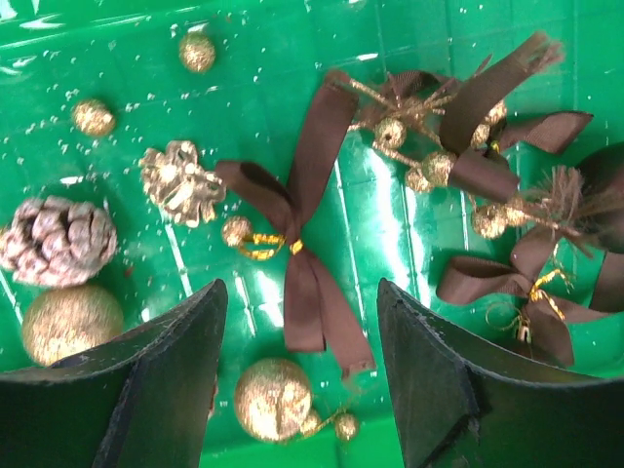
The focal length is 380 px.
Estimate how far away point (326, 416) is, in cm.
20.8
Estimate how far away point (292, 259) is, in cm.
17.9
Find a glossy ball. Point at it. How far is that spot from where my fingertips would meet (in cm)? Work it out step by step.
Where the fingertips would meet: at (302, 289), depth ≈ 14.9 cm
Glossy ball: at (391, 132), depth ≈ 15.2 cm
Ahead = object depth - fingertip depth = 15.2 - 14.9 = 0.3 cm
Right of the fingertips ≈ 3.5 cm
Down from the fingertips ≈ -6.2 cm
Straight-line distance = √(ahead² + right² + down²) = √(0.3² + 3.5² + (-6.2)²) = 7.1 cm
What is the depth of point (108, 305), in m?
0.16
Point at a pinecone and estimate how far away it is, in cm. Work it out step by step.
Location: (59, 241)
Opposite edges: (50, 286), (65, 199)
Size in pixels = √((65 - 50)² + (286 - 199)²) = 88 px
True size ≈ 3.5 cm
Depth = focal length · true size / size in pixels = 380 · 3.5 / 88 = 15.1 cm
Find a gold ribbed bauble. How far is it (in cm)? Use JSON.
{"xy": [68, 321], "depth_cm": 15.2}
